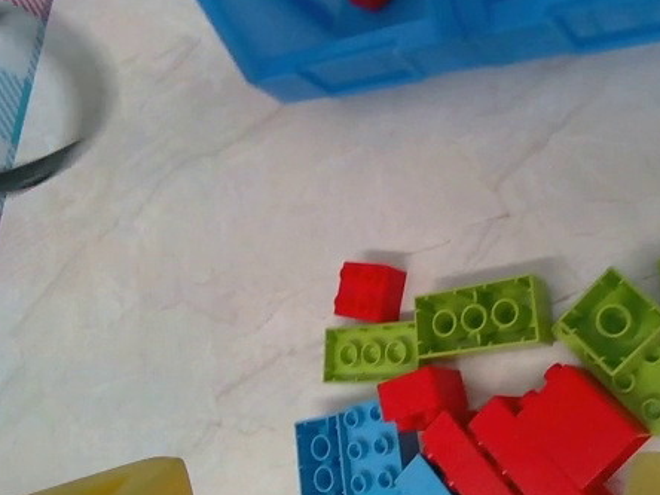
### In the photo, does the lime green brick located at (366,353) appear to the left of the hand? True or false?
True.

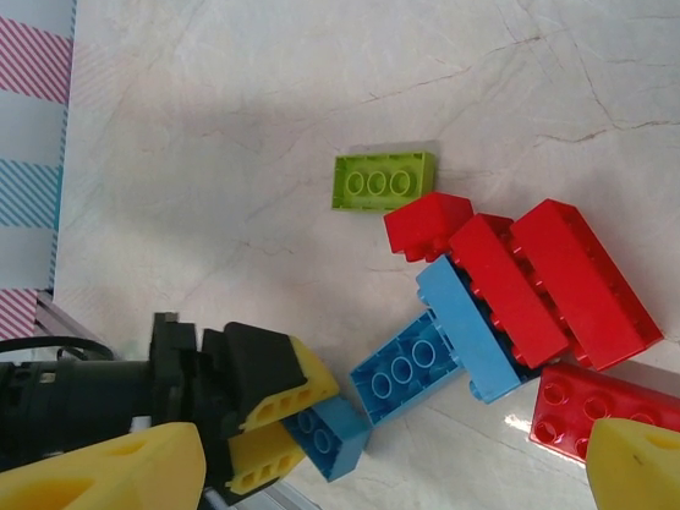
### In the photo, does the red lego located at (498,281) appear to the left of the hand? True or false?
False.

